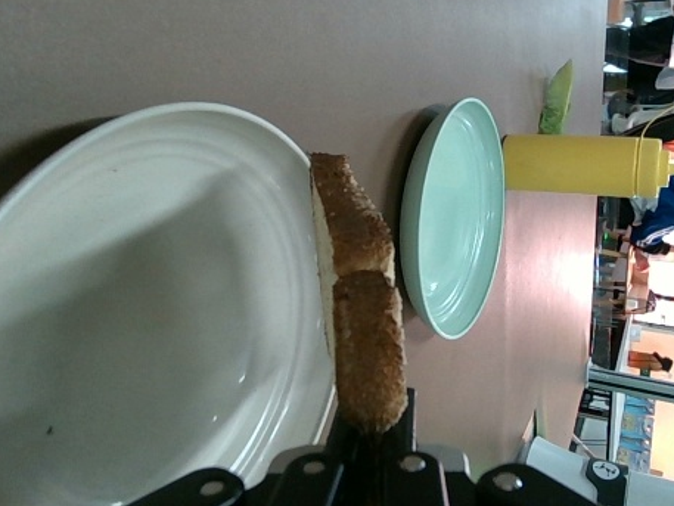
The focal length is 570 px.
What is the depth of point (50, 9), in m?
0.183
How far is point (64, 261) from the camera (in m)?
0.185
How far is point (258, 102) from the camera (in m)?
0.276
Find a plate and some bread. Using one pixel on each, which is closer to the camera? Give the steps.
Plate: pixel (454, 191), depth ≈ 51.1 cm
Bread: pixel (362, 306), depth ≈ 13.7 cm
Comparison: 13.7 < 51.1
Closer to the camera: bread
